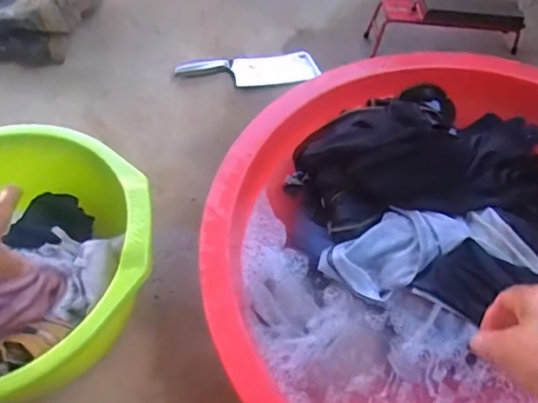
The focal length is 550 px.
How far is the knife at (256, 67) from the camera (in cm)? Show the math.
Edge pixels: (175, 75), (316, 63)
Actual size across the line of sight ≈ 28.2 cm
Size in pixels = √((316 - 175)² + (75 - 63)²) = 142 px
Depth = focal length · actual size / size in pixels = 550 · 28.2 / 142 = 109.2 cm
